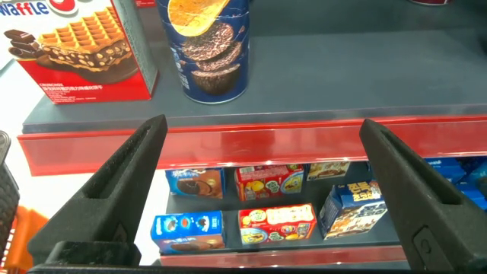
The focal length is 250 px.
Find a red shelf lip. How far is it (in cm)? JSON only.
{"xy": [442, 136], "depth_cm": 21.9}
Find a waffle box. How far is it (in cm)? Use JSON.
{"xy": [74, 41], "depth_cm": 19.0}
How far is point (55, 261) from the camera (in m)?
0.06
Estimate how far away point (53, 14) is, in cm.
17.3
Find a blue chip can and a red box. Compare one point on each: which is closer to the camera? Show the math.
Blue chip can: at (205, 23), depth ≈ 18.1 cm
Red box: at (283, 223), depth ≈ 47.6 cm
Compare the depths: 18.1 < 47.6
Closer to the camera: blue chip can
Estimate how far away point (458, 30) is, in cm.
30.7
